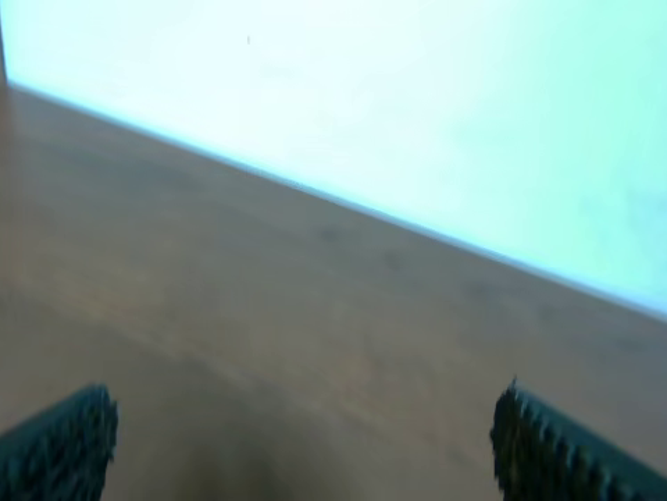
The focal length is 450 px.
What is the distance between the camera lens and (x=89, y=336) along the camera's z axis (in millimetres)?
345

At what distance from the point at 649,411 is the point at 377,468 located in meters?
0.327

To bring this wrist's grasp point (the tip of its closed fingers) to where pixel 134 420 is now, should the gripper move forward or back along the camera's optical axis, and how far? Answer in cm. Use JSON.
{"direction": "forward", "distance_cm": 21.0}

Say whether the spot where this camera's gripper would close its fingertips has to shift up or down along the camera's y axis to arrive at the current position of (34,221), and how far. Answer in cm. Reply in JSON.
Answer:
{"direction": "up", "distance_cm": 6.2}

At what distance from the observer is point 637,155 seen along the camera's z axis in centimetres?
55.9

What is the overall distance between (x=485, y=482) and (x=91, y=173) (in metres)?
0.515

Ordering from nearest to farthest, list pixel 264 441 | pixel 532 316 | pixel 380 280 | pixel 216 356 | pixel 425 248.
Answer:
pixel 264 441 < pixel 216 356 < pixel 380 280 < pixel 532 316 < pixel 425 248

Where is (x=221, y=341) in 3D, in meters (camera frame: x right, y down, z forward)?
(-0.096, 0.078, 0.381)

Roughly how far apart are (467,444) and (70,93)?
68.3 cm

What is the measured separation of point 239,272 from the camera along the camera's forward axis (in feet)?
1.505

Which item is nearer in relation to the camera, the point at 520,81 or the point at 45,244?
the point at 45,244

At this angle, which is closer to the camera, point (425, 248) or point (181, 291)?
point (181, 291)

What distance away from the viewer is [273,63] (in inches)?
22.47

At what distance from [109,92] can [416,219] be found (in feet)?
1.561

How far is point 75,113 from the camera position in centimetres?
62.4

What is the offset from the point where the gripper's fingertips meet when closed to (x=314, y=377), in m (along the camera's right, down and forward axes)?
(-0.010, 0.074, 0.287)

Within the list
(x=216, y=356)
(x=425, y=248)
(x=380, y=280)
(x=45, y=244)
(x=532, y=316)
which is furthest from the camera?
(x=425, y=248)

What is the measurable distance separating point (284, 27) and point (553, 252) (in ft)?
1.540

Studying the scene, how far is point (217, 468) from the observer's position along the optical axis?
11.70 inches

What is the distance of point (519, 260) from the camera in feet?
2.161

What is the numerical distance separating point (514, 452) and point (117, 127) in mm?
673

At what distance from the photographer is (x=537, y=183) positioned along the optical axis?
59.6 centimetres

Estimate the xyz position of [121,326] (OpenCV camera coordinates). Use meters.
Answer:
(-0.175, 0.063, 0.363)

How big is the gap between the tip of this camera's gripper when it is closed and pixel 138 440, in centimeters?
25.4

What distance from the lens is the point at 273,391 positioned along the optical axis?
1.175ft

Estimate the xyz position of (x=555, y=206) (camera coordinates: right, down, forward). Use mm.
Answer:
(291, -58, 609)

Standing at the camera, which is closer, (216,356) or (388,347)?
(216,356)
